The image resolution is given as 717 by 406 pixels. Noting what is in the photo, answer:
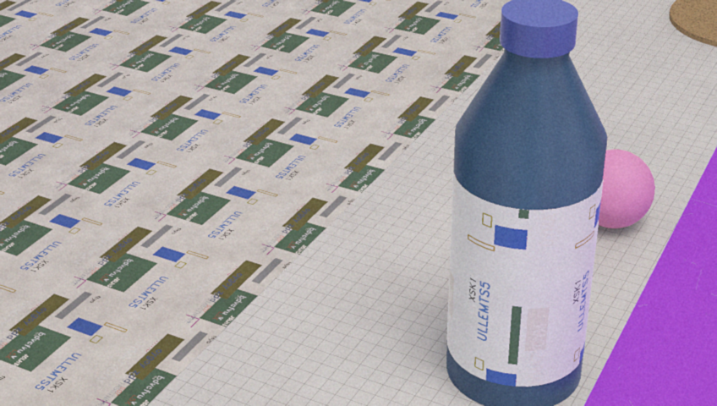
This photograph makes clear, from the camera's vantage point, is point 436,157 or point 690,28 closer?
point 436,157

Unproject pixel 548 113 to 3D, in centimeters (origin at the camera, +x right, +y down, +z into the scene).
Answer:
(7.4, -3.5, 48.8)

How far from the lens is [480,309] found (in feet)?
1.752

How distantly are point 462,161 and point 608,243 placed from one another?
0.620ft

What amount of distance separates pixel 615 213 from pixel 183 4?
270.5 cm

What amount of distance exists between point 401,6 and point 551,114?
2778 millimetres

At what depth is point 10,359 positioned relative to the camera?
2.018 metres

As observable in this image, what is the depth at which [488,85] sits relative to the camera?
19.75 inches

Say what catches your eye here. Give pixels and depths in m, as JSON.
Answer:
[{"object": "ball", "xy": [625, 189], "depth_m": 0.654}]

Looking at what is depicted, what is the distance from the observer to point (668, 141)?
0.763 m

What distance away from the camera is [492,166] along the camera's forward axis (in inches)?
19.49

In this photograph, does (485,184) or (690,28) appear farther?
(690,28)

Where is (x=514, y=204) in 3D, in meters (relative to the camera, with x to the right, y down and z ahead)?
(0.063, 0.001, 0.499)

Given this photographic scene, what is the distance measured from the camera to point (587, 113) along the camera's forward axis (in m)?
0.498

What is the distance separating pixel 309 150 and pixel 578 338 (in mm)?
2056

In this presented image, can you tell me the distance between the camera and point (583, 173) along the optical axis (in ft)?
1.632

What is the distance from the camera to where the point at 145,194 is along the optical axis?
2.450m

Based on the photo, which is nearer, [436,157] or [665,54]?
[436,157]
